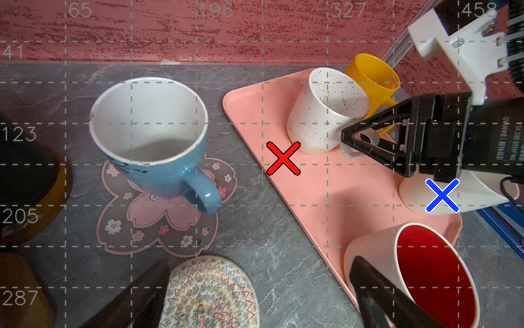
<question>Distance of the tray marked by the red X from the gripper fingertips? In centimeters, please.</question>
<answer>20.3 cm</answer>
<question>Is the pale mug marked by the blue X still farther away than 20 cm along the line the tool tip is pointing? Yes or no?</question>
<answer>No</answer>
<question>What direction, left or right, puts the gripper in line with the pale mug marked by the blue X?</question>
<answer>Right</answer>
